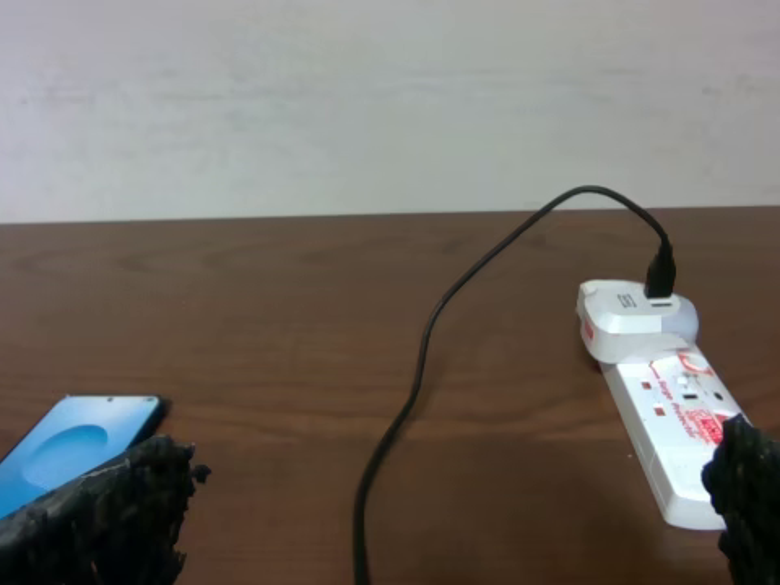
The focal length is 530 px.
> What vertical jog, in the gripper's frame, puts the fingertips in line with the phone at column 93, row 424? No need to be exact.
down: 0.14 m
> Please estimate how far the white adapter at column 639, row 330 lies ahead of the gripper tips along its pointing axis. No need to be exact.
0.21 m
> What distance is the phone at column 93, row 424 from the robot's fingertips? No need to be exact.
0.32 m
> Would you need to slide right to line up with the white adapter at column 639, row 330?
yes
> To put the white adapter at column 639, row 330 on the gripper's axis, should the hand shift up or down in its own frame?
down
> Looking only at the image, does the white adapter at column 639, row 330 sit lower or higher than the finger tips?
higher
